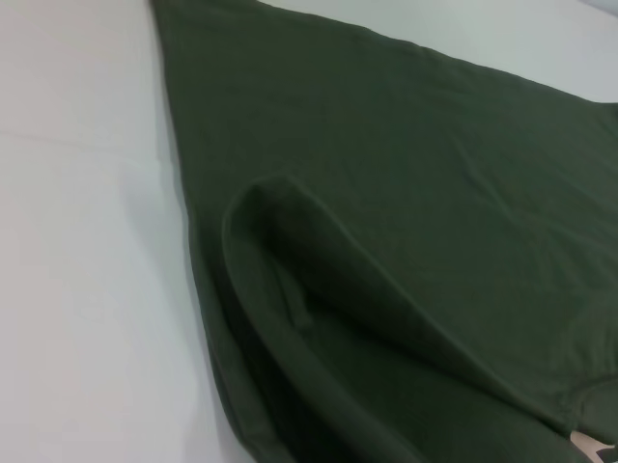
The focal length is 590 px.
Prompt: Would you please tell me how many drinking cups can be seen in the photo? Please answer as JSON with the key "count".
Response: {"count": 0}

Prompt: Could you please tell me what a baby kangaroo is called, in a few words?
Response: A joey

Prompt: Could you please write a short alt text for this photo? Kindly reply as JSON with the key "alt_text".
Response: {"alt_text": "A dark green piece of fabric, partly folded over, lying on a white surface"}

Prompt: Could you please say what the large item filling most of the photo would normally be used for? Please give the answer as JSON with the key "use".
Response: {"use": "It looks like a garment, which would normally be worn as clothing"}

Prompt: closest to cam between the shirt near [414, 173] and point [82, 116]? Tell me briefly.
Response: That's point [82, 116].

Prompt: Relative to point [389, 245], how far back does point [410, 79] sit? In millimetres, please. Roughly is fine. Tell me briefly.
Response: Point [410, 79] sits 155 millimetres further back.

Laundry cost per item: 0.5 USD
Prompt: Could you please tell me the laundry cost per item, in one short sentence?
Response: The laundry cost is 0.5 USD per item.

